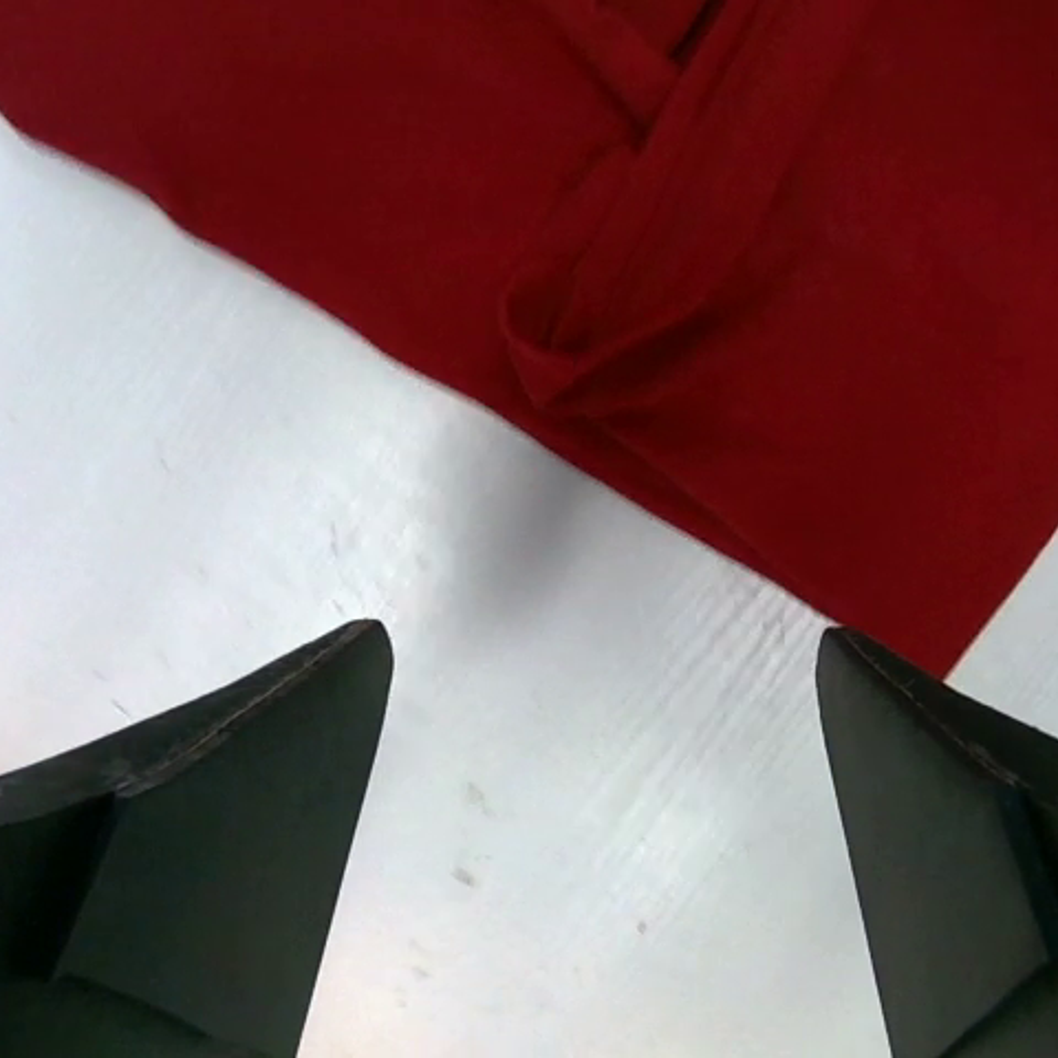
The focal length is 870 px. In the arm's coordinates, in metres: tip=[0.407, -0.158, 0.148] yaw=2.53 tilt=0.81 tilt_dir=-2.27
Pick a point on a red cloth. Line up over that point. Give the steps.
Red cloth: pixel (843, 281)
Where the gripper would land: (584, 565)
Gap right in the image ~ 0.074 m
Gap up in the image ~ 0.084 m
Image right, in the arm's axes = (cos(yaw), sin(yaw)) = (cos(2.53), sin(2.53)) = (-0.819, 0.574)
Image up, in the arm's axes = (-sin(yaw), cos(yaw)) = (-0.574, -0.819)
Move = gap right * image right + gap up * image up = 0.074 * (-0.819, 0.574) + 0.084 * (-0.574, -0.819) = (-0.109, -0.026) m
Target = tip + move = (0.407, -0.158) + (-0.109, -0.026) = (0.298, -0.184) m
Length of the move = sqrt((-0.109)**2 + (-0.026)**2) = 0.112 m
Lined up before the move (within 0.02 m)? 0.112 >= 0.02, so no
